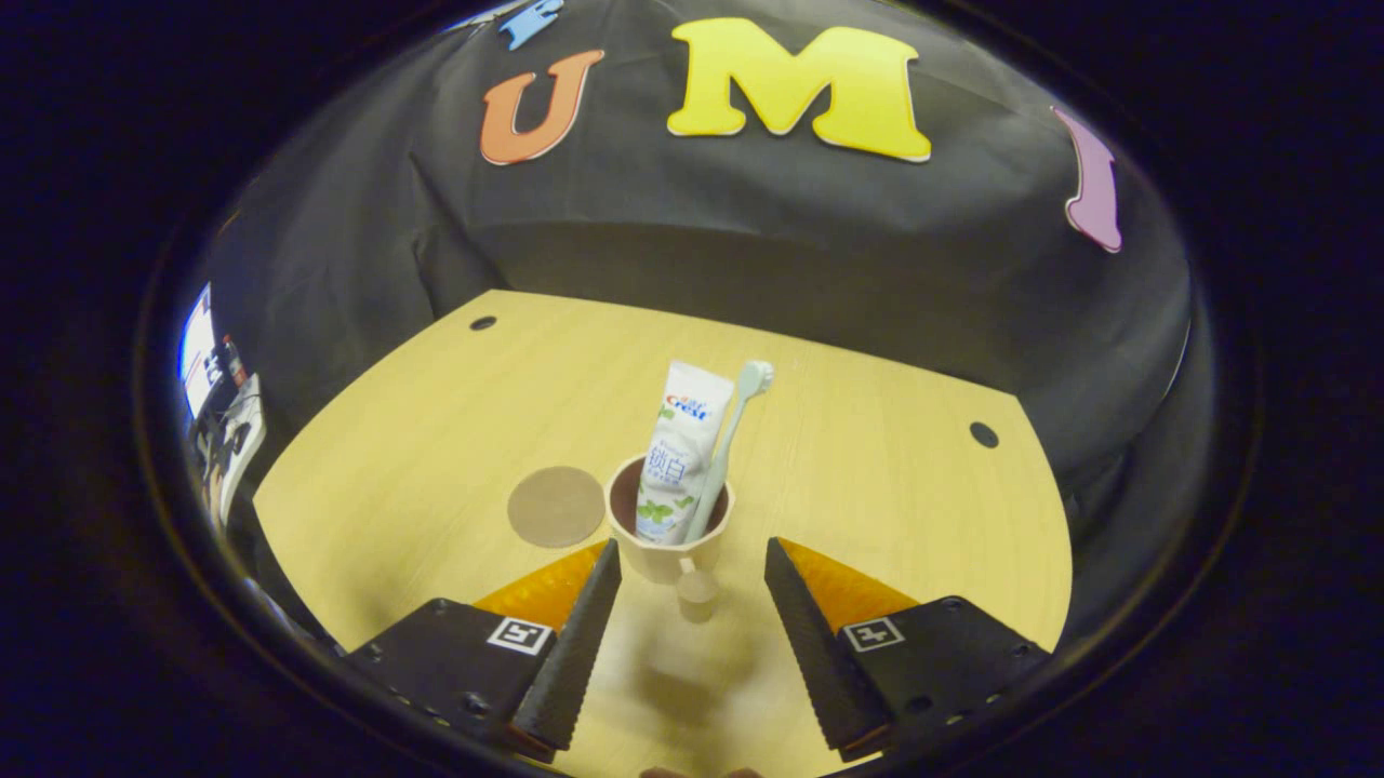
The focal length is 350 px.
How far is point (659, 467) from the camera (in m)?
0.190
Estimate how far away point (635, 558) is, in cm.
19.2
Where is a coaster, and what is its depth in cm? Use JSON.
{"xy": [555, 498], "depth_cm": 28.3}
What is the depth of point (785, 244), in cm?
42.7
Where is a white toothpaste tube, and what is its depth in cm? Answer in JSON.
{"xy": [699, 392], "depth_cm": 18.0}
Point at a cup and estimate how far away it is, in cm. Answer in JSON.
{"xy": [661, 568], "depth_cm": 19.2}
